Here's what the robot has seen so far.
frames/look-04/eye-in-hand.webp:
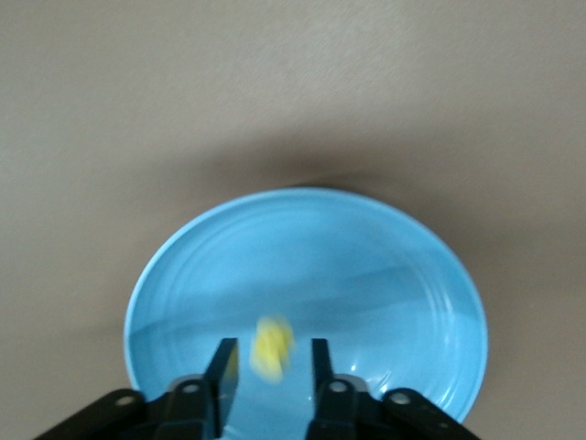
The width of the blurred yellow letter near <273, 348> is 0.02 m.
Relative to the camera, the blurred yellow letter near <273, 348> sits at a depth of 0.21 m.
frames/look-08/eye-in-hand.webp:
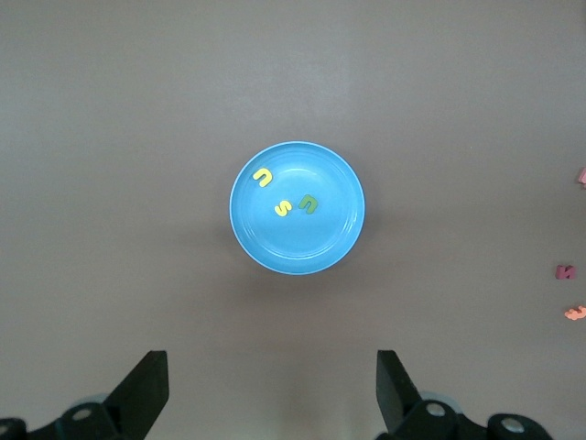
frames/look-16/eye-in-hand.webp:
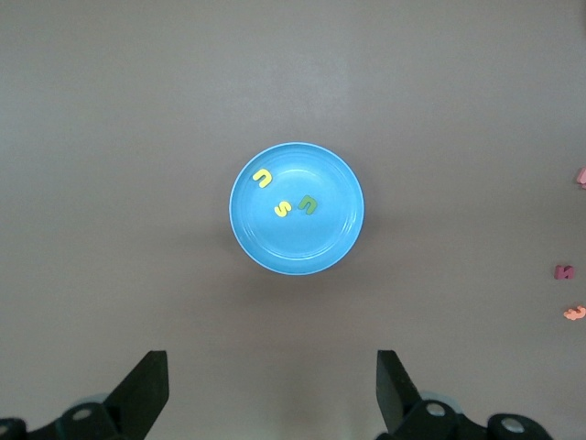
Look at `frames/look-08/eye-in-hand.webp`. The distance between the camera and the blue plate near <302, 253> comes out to 0.55 m.
